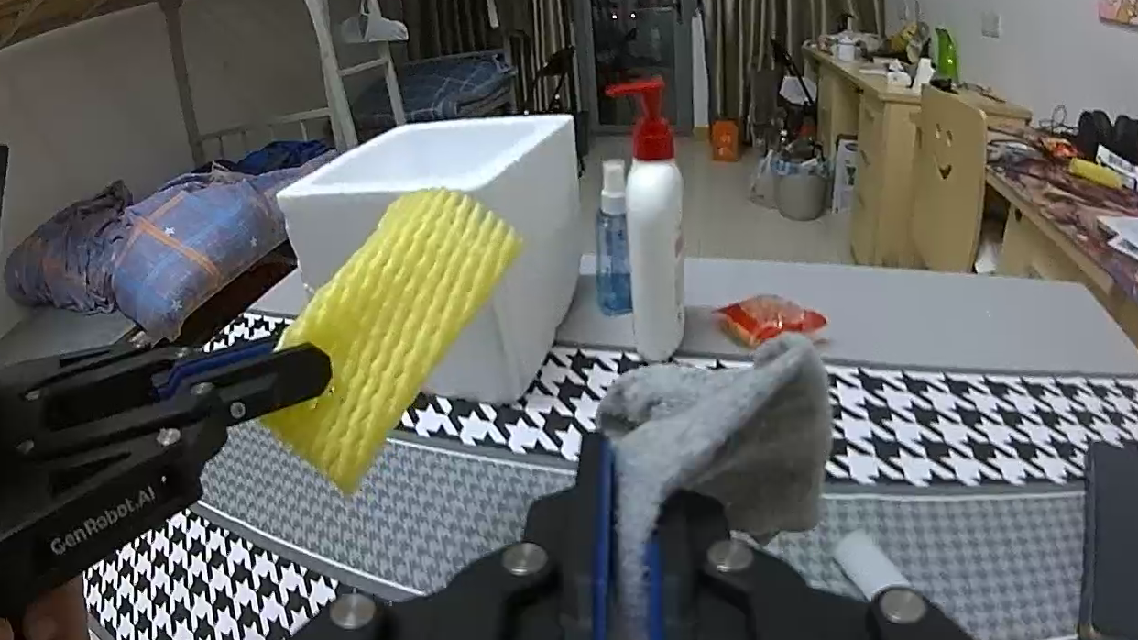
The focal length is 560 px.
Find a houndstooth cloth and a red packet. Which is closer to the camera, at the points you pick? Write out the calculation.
Houndstooth cloth: at (989, 411), depth ≈ 33.5 cm
Red packet: at (769, 318), depth ≈ 41.6 cm
Comparison: 33.5 < 41.6
Closer to the camera: houndstooth cloth
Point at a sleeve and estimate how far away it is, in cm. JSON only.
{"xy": [392, 338], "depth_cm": 18.0}
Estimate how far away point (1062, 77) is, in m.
1.212
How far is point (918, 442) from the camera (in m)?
0.320
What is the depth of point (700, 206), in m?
2.708
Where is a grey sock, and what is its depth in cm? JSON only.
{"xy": [731, 431], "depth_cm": 9.9}
